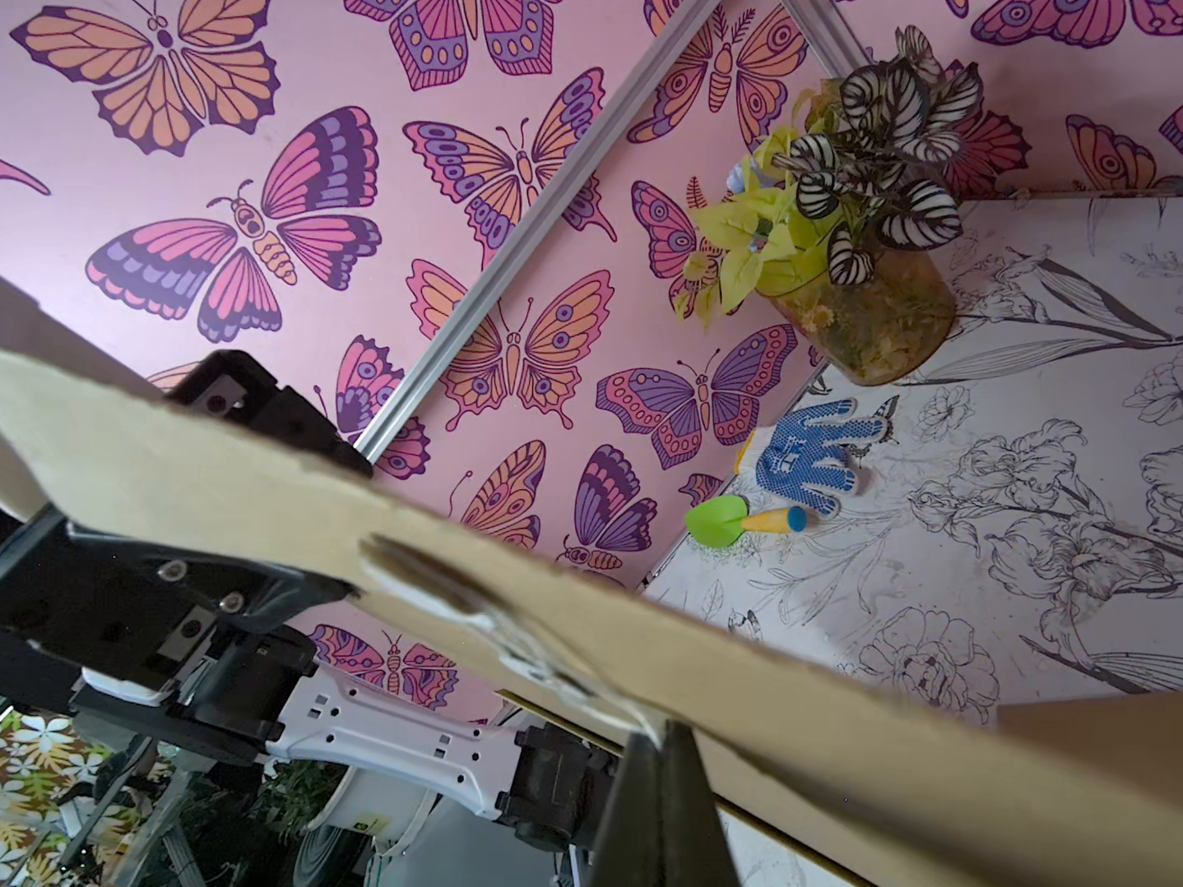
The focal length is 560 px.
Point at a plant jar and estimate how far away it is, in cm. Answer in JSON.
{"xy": [878, 324], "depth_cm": 59.1}
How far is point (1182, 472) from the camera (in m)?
0.378
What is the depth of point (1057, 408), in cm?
46.8
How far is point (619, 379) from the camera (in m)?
0.755
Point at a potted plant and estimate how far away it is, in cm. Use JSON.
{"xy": [833, 211], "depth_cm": 47.4}
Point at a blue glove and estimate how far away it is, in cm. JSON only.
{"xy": [795, 458], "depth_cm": 67.4}
